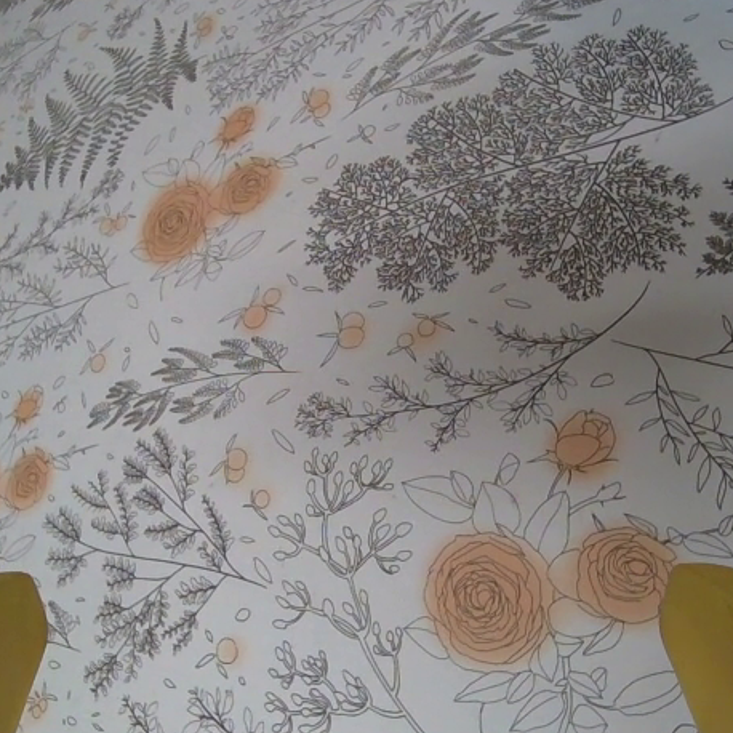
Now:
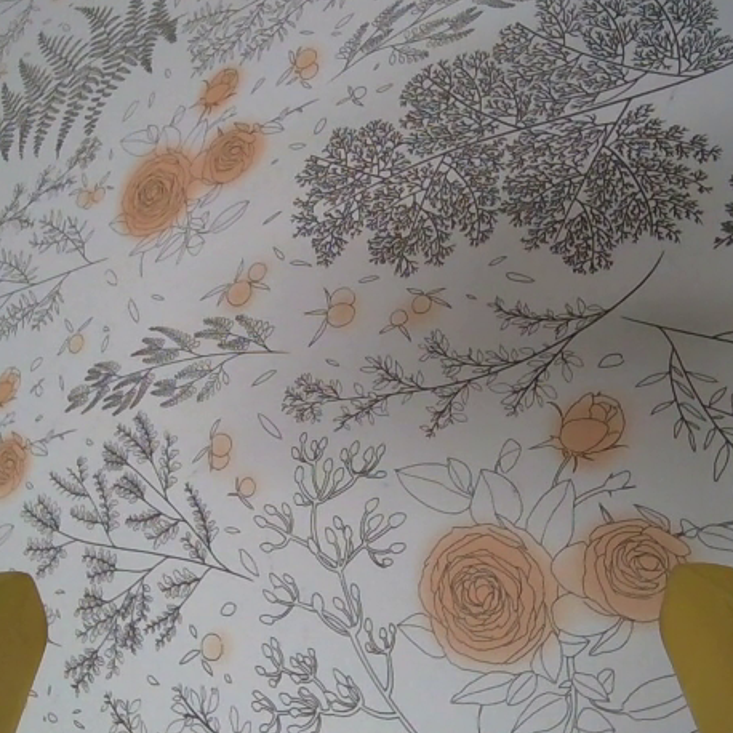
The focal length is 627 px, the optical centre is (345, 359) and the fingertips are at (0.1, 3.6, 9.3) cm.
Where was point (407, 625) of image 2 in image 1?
[413, 628]
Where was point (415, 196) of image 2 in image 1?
[420, 227]
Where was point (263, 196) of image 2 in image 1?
[277, 225]
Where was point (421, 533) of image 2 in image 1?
[426, 542]
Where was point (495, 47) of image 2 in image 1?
[494, 91]
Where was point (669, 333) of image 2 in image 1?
[655, 355]
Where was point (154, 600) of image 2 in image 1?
[171, 607]
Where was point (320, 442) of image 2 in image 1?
[331, 456]
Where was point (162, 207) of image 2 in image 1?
[181, 235]
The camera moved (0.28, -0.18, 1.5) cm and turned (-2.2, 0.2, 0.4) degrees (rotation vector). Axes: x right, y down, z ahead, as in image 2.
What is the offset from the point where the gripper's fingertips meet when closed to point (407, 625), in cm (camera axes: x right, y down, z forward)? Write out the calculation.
In image 1: (413, 628)
Lens distortion: small
Corrected for the turn = (413, 628) rotated by (2.2, -0.2, -0.4) degrees = (412, 599)
Disparity in y = 599 - 625 = -26 px
Pixels from centre = 599 - 359 = 240 px
Depth = (focal length * move down - pixels from centre * move ahead) / disparity = (627 * (-0.18) - 240 * 1.5) / (-26) = (-112.86 - 360) / (-26) = -472.86 / (-26) = 18.2 cm
Right of the camera = (x - centre x) * depth / focal length = (407 - 345) * 18.2 / 627 = 1.8 cm
Down from the camera = (y - centre y) * depth / focal length = (625 - 359) * 18.2 / 627 = 7.7 cm
From the fingertips = (right, down, depth) - fingertips = (1.8, 7.7, 18.2) - (0.1, 3.6, 9.3) = (1.7, 4.1, 8.9) cm
Would the fingertips close on that exact spot? no
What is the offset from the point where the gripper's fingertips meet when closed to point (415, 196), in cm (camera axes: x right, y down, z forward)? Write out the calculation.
In image 1: (420, 227)
Lens distortion: small
Corrected for the turn = (420, 227) rotated by (2.2, -0.2, -0.4) degrees = (417, 201)
Disparity in y = 201 - 196 = 5 px, too small to triangulate
Estimated depth ~ 22.4 cm
Right of the camera = (x - centre x) * depth / focal length = (415 - 345) * 22.4 / 627 = 2.5 cm
Down from the camera = (y - centre y) * depth / focal length = (196 - 359) * 22.4 / 627 = -5.8 cm
From the fingertips = (right, down, depth) - fingertips = (2.5, -5.8, 22.4) - (0.1, 3.6, 9.3) = (2.4, -9.4, 13.1) cm
Would the fingertips close on that exact spot? no
